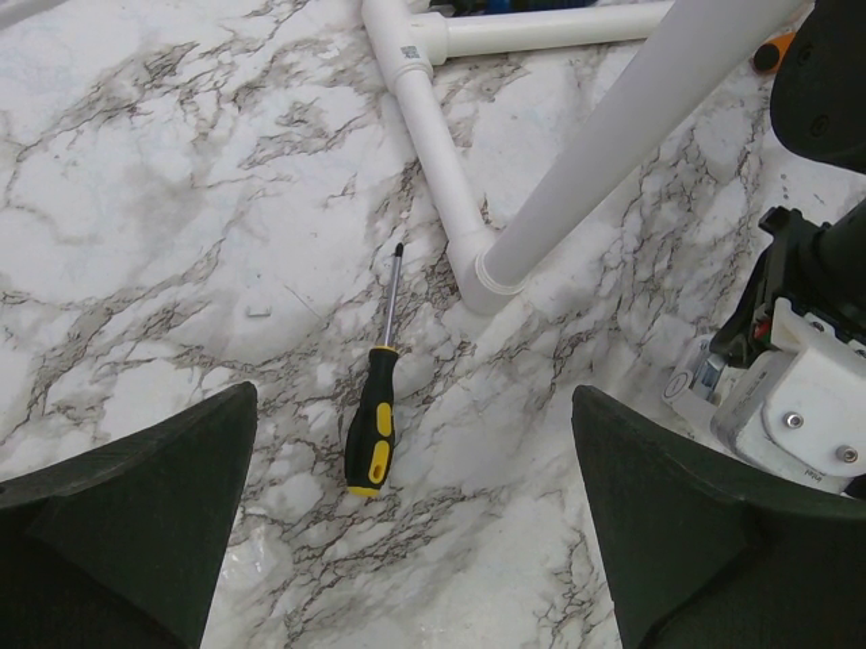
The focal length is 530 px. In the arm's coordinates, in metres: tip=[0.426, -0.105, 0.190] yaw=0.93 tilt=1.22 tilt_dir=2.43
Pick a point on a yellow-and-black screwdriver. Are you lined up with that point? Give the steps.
Yellow-and-black screwdriver: at (371, 431)
Where the gripper would land, going straight down: (376, 455)
Error right in the picture ~ -0.003 m
Error up in the picture ~ 0.013 m
Picture right, in the arm's axes = (cos(yaw), sin(yaw)) = (cos(0.93), sin(0.93)) = (0.598, 0.802)
Picture up, in the arm's axes = (-sin(yaw), cos(yaw)) = (-0.802, 0.598)
Move = error right * picture right + error up * picture up = -0.003 * (0.598, 0.802) + 0.013 * (-0.802, 0.598) = (-0.012, 0.005) m
Target = tip + move = (0.426, -0.105) + (-0.012, 0.005) = (0.414, -0.100) m
Length of the move = sqrt((-0.012)**2 + 0.005**2) = 0.013 m
Lined up (within 0.02 m)? 0.013 < 0.02, so yes
